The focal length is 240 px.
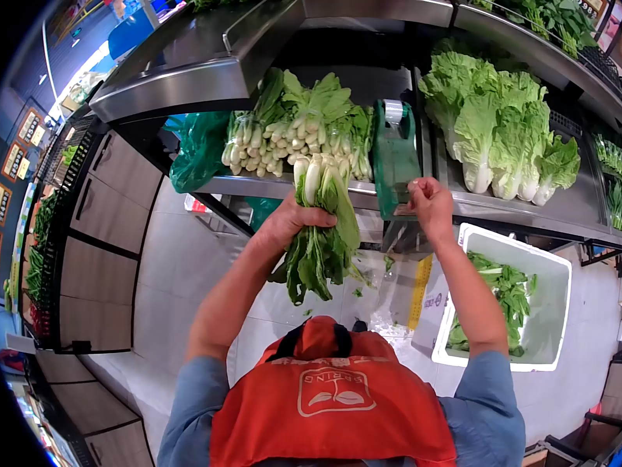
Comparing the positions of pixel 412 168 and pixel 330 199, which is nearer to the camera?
pixel 330 199

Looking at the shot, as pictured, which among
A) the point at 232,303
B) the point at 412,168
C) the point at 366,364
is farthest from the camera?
the point at 412,168

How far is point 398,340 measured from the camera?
1179mm

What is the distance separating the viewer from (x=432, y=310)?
0.69m

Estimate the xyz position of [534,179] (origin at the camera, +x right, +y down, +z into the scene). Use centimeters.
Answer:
(63.6, -16.1, 44.6)

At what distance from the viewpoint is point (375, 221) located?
137.8 cm

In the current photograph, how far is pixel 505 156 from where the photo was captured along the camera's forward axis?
1.380 ft

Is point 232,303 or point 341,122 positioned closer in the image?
point 232,303

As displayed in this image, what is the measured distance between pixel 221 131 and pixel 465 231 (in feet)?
2.57

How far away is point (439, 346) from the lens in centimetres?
55.5

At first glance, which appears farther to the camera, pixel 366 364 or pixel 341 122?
pixel 341 122

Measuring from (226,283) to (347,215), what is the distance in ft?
0.66

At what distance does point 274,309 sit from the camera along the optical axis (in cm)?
132.3

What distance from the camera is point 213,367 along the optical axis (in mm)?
257

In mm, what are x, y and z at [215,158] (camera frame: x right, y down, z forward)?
(-254, -192, 567)

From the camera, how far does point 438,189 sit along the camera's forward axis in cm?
35.5

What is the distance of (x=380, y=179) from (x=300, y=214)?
11.60 inches

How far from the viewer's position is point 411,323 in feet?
3.83

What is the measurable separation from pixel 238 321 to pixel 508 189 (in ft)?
2.31

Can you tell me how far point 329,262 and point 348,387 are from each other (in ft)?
0.60

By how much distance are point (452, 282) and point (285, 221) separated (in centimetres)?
28.2

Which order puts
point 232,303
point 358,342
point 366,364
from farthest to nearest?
point 358,342, point 232,303, point 366,364

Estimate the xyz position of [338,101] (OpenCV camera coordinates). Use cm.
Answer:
(5.7, -31.4, 50.2)
